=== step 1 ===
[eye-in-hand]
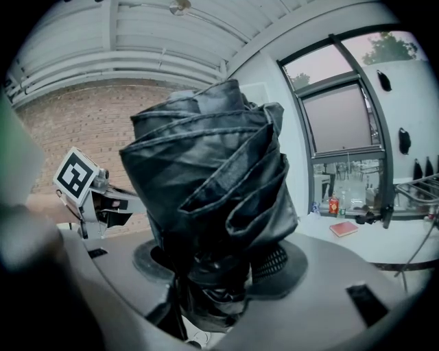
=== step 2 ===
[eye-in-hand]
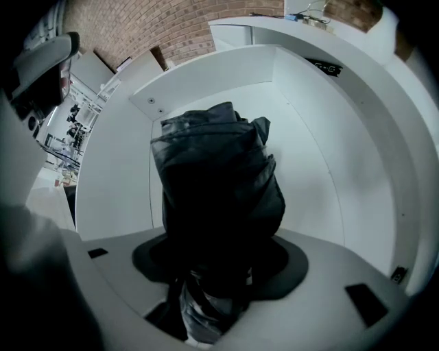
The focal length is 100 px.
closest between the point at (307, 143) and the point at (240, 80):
point at (307, 143)
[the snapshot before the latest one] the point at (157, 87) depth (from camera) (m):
1.085
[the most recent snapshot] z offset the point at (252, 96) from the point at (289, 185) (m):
0.046
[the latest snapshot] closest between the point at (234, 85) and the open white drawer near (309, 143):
open white drawer near (309, 143)
